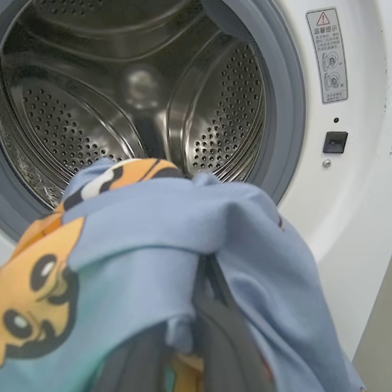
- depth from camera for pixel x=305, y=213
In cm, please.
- 37.2 centimetres
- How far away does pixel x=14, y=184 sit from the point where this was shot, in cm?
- 35.6 centimetres
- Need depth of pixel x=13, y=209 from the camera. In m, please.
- 0.337 metres
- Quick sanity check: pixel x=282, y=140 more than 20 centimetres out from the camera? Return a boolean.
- True
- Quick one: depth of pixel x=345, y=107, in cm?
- 32.6 centimetres
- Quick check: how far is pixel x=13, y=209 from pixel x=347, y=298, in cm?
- 38.0 centimetres
